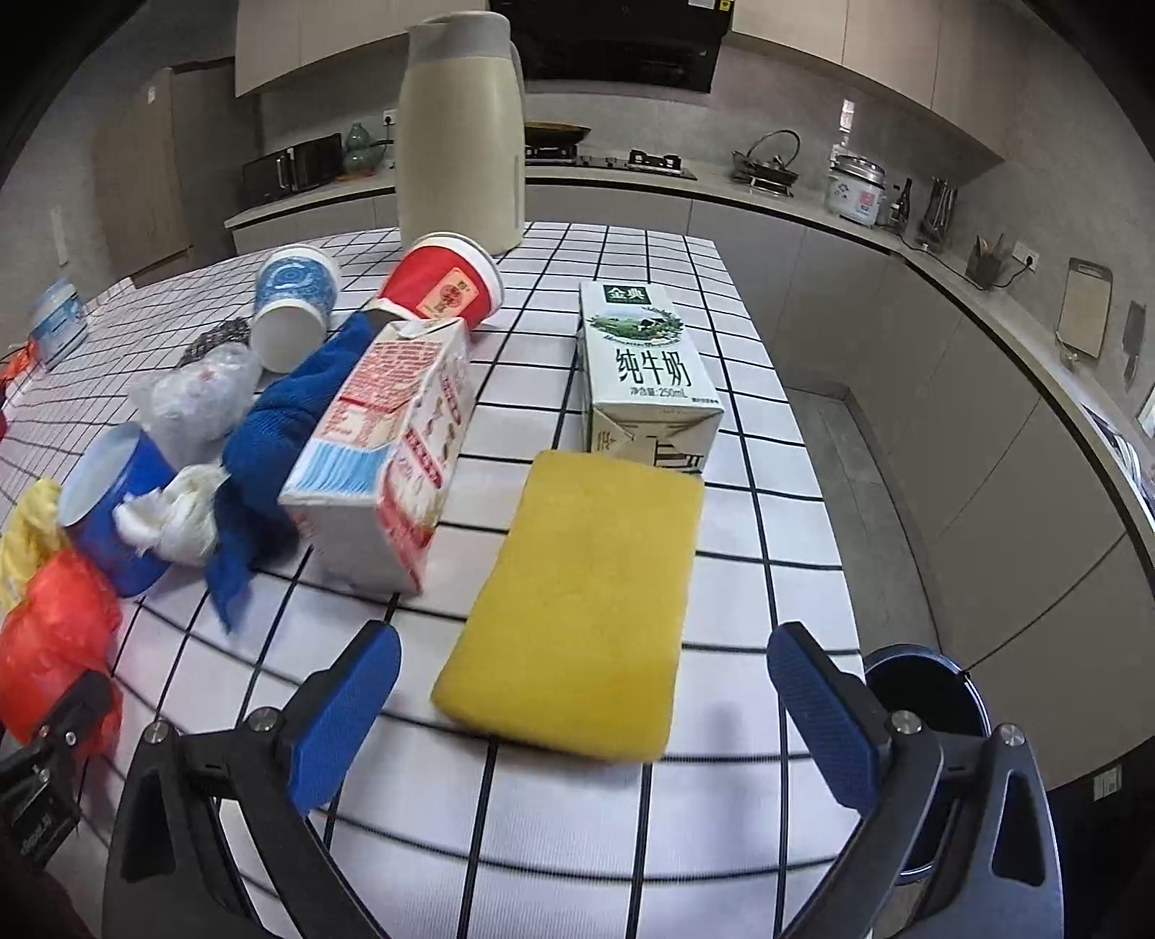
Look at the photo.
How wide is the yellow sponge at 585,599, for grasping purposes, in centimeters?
6.0 cm.
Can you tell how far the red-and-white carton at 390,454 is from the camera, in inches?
5.0 in.
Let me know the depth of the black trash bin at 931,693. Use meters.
0.336 m.
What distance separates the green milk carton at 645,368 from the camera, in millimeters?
178 mm.
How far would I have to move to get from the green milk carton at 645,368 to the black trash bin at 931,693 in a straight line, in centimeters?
47.3 cm.
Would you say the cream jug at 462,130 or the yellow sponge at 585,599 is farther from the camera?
The cream jug.
